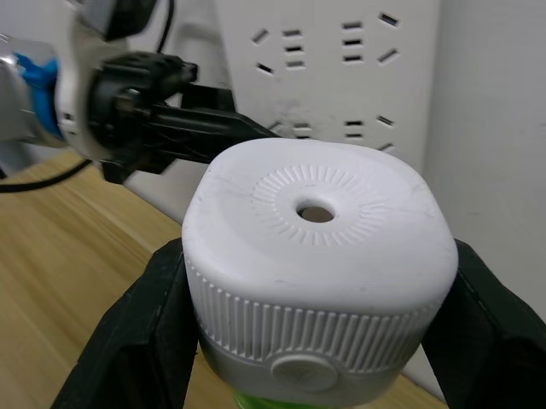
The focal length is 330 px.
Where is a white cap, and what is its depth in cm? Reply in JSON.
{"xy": [316, 311], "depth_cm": 5.9}
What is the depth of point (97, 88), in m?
0.15
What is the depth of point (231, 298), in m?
0.06
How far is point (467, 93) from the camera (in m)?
0.15
